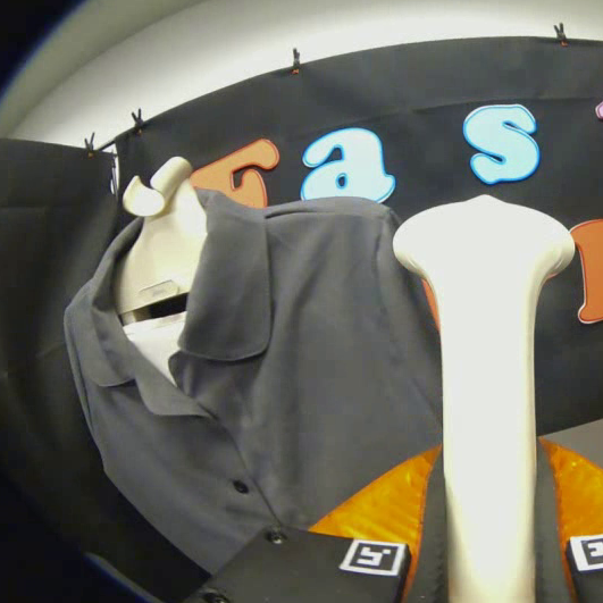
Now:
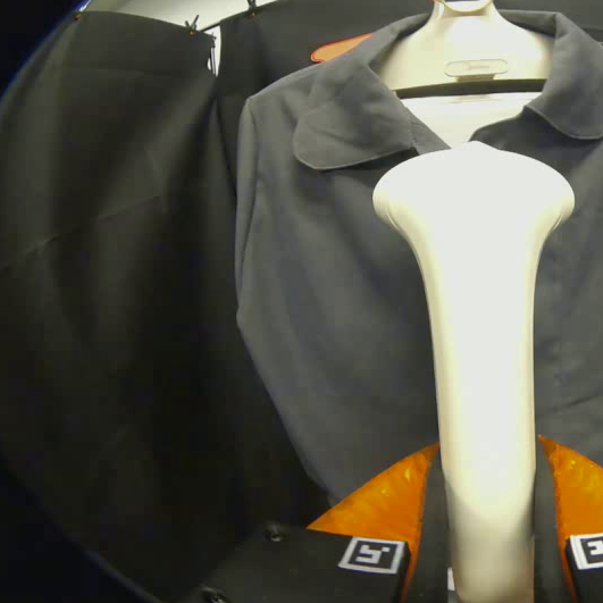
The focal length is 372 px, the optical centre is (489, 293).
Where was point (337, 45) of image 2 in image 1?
[212, 167]
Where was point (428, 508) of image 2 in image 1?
on the gripper
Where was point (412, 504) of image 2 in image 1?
on the gripper
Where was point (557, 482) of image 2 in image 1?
on the gripper
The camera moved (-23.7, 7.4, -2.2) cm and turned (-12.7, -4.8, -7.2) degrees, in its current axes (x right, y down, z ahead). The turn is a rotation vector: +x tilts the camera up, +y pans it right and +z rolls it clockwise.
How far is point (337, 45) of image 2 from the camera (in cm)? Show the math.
Same point in image 1: (212, 167)
Lens distortion: too large to triangulate
Depth ≈ 69.1 cm
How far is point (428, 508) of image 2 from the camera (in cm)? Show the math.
Same point in image 1: it moves with the camera, so can't triangulate
Depth ≈ 8.9 cm
